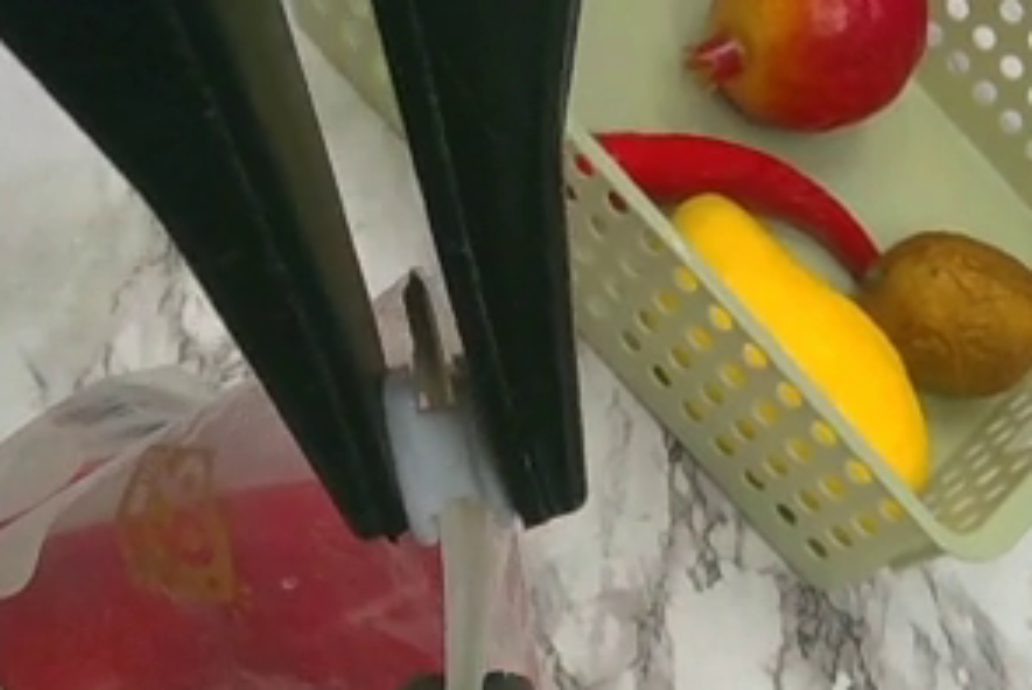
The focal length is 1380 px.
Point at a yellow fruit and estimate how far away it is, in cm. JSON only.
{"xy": [813, 323], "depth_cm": 42.1}
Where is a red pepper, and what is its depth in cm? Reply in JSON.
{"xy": [673, 166], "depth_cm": 45.5}
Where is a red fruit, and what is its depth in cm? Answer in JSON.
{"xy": [820, 12], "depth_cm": 44.9}
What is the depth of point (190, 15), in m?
0.082
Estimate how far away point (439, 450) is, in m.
0.114
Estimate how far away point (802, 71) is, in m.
0.459
